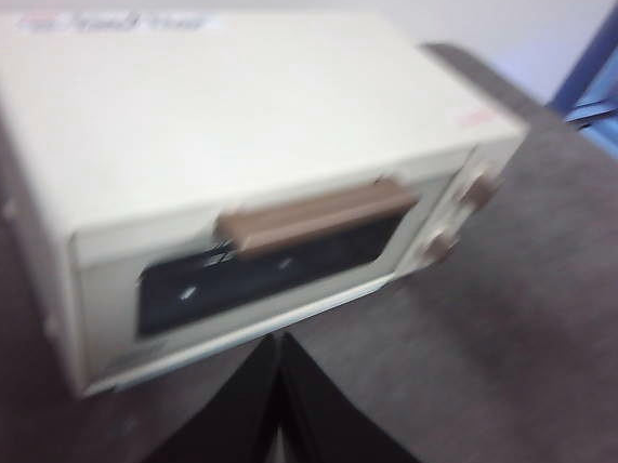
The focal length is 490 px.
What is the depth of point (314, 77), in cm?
36.6
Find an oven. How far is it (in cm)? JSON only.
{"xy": [251, 153], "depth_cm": 28.5}
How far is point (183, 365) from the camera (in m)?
0.404
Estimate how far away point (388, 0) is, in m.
0.838
